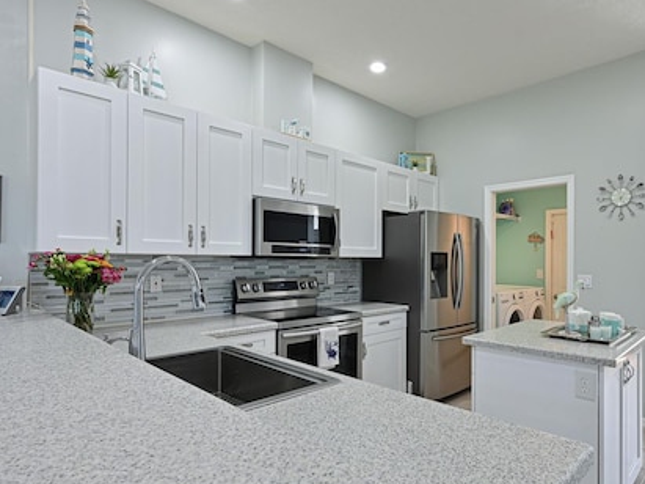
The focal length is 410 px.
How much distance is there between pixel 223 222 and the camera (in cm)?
290

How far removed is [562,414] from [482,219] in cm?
268

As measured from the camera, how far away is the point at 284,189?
321 cm

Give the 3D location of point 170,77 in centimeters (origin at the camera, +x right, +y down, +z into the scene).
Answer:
(-101, -113, 310)

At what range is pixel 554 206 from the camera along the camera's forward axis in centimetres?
564

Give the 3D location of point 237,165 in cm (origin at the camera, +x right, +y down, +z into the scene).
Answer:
(-55, -52, 298)

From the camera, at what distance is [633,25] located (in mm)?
2660

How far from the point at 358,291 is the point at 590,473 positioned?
275 centimetres

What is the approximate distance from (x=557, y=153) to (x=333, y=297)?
2501 millimetres

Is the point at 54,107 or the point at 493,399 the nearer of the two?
the point at 493,399

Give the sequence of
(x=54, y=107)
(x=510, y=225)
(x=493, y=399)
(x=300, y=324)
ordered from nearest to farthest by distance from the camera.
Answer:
(x=493, y=399), (x=54, y=107), (x=300, y=324), (x=510, y=225)

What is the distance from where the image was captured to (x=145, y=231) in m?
2.61

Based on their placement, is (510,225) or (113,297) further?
(510,225)

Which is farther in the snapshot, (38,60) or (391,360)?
(391,360)

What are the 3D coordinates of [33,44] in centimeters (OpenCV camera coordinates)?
(-156, -109, 263)

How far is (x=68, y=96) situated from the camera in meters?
2.43

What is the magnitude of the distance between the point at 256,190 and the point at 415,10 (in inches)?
65.5

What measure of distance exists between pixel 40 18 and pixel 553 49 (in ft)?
11.3

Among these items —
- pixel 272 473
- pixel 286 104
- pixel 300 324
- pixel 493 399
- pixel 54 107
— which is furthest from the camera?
pixel 286 104

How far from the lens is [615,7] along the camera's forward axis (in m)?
2.50

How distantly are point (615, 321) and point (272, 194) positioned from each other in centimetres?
237

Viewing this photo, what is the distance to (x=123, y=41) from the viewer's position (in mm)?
2932

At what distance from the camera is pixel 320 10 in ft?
9.51
